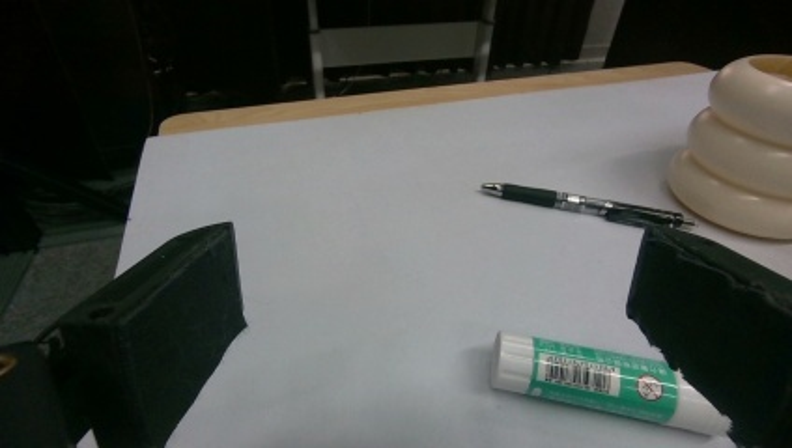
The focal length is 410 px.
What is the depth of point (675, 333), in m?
0.08
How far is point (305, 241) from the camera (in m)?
0.26
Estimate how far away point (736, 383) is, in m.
0.07
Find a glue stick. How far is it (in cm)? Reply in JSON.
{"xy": [596, 379], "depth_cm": 16.6}
